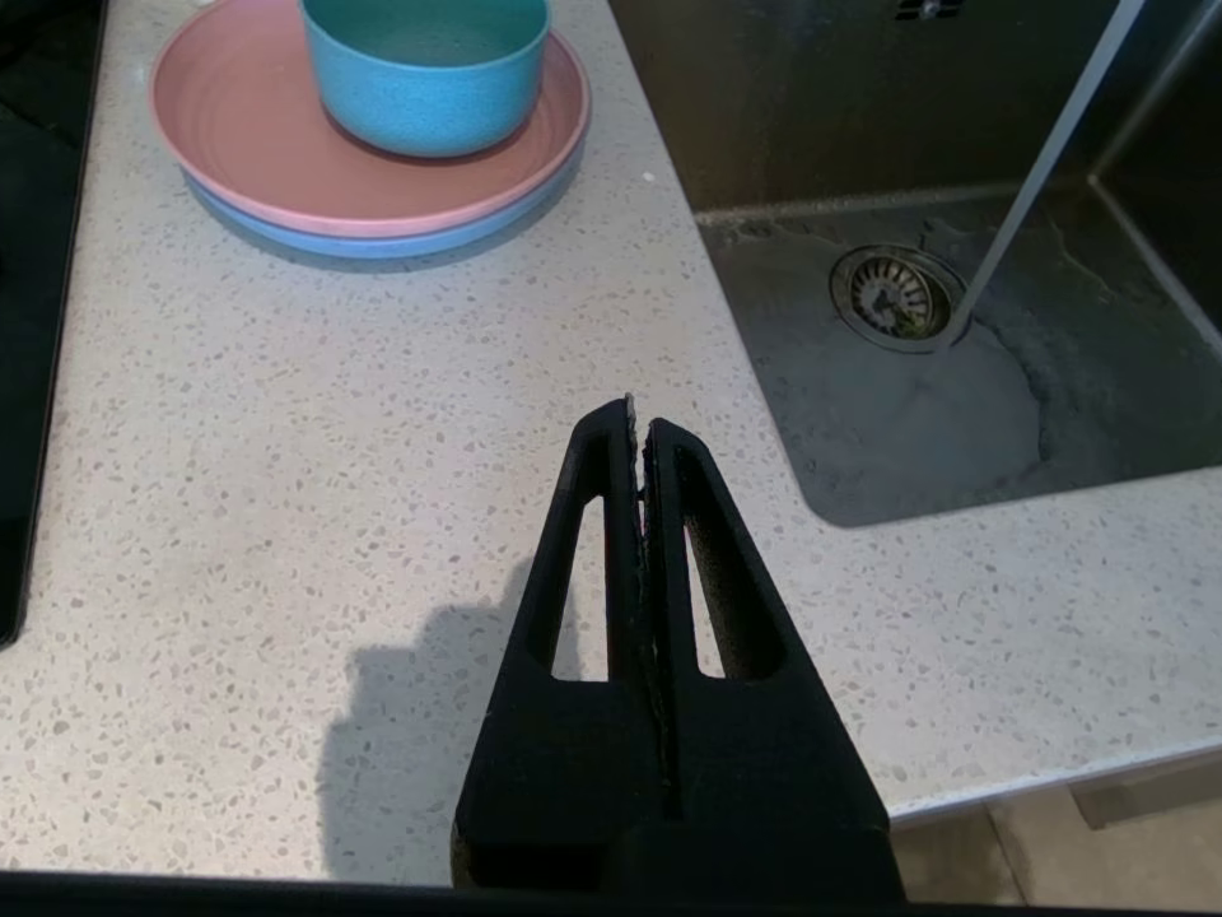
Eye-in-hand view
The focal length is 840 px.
To end up at the teal-blue bowl seen at (449,49), should the drain strainer seen at (896,288) be nudged left or right? Answer: left
Along the camera's depth axis, is the teal-blue bowl seen at (449,49) closer or farther than the drain strainer seen at (896,288)? Answer: closer
Relative to the photo, should the drain strainer seen at (896,288) be pushed down or up so it arrives at the teal-blue bowl seen at (449,49)? Answer: up
Which side of the image should the pink plate seen at (257,142) move toward to become horizontally centred? Answer: right
